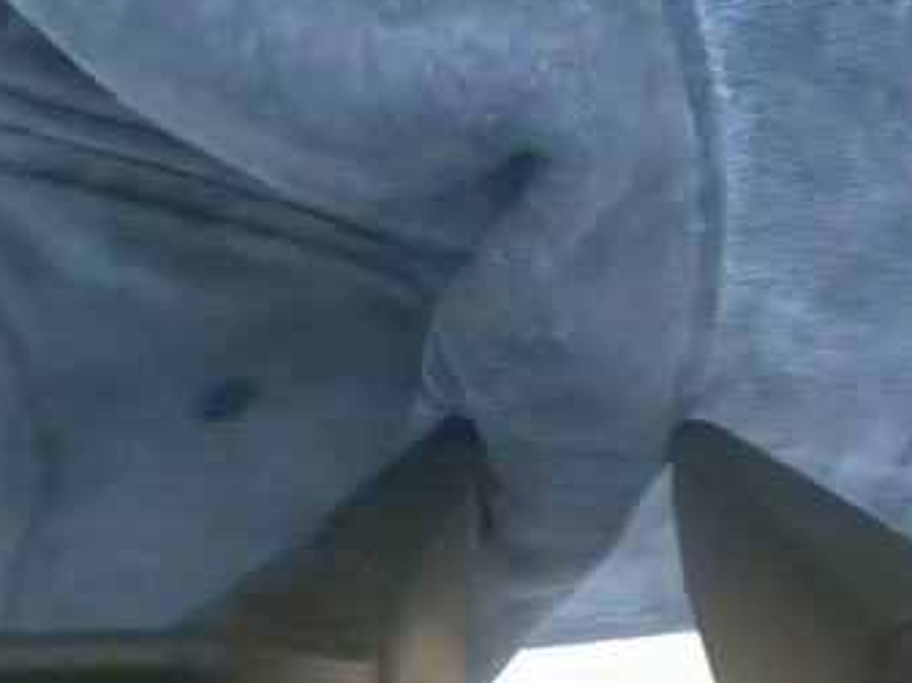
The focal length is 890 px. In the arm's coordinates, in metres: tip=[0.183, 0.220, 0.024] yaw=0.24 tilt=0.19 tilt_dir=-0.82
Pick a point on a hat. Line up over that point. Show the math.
Hat: pixel (578, 126)
Where the gripper would land: (590, 454)
Gap right in the picture ~ -0.004 m
Gap up in the picture ~ 0.043 m
Picture right, in the arm's axes = (cos(yaw), sin(yaw)) = (cos(0.24), sin(0.24)) = (0.971, 0.238)
Picture up, in the arm's axes = (-sin(yaw), cos(yaw)) = (-0.238, 0.971)
Move = gap right * picture right + gap up * picture up = -0.004 * (0.971, 0.238) + 0.043 * (-0.238, 0.971) = (-0.014, 0.041) m
New position = tip + move = (0.183, 0.220) + (-0.014, 0.041) = (0.169, 0.261) m
Length of the move = sqrt((-0.014)**2 + 0.041**2) = 0.043 m
Lined up before moving (within 0.02 m)? 0.043 >= 0.02, so no
